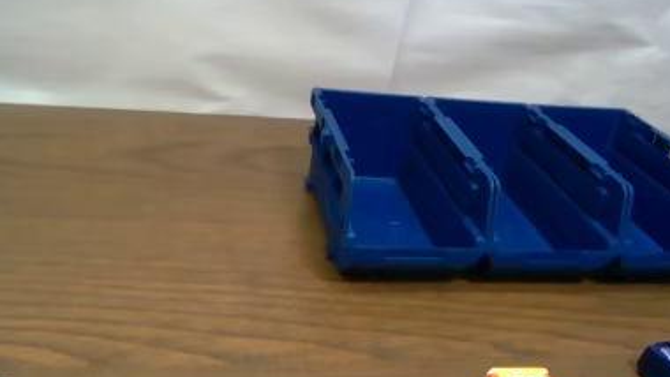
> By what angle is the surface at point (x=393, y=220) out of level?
roughly 1 degree
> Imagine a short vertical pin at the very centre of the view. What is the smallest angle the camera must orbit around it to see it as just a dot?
roughly 61 degrees
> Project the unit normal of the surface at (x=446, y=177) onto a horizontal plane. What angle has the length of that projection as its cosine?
roughly 1 degree
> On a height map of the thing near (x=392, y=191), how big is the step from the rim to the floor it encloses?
roughly 79 mm
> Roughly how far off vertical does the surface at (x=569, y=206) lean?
roughly 4 degrees
